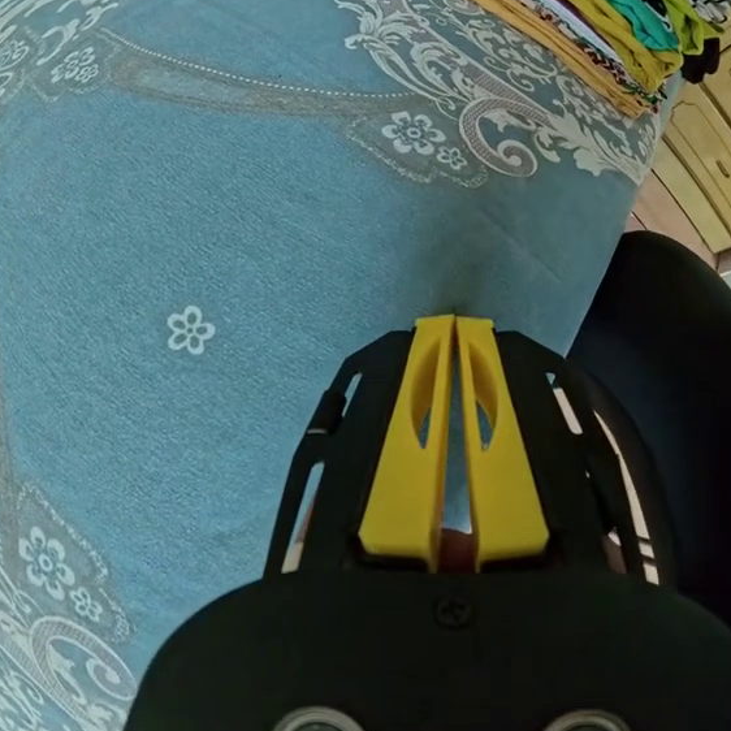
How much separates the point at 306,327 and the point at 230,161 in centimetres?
12.0

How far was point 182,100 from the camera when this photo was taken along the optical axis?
0.673 feet

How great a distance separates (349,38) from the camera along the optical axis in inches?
9.49

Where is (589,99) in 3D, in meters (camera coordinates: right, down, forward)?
(0.248, -0.315, 0.299)

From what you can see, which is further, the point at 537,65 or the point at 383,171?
the point at 537,65

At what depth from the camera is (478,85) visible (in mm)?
265

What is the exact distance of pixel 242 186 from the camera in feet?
0.683

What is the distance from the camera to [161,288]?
18.9 centimetres

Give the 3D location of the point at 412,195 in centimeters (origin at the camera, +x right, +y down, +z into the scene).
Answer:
(2.9, -11.7, 23.4)

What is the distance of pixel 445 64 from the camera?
26.0 centimetres

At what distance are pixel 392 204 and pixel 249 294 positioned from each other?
11.0cm

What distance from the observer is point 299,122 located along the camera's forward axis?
223 millimetres

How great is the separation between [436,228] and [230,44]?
0.231m

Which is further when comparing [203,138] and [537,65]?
[537,65]

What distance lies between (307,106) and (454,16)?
226 millimetres

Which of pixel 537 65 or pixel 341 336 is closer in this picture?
pixel 341 336

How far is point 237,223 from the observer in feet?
0.670

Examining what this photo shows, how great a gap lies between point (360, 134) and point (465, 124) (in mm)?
96

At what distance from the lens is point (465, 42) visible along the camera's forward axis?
26.7 cm

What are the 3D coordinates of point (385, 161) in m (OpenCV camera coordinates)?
(0.009, -0.142, 0.233)
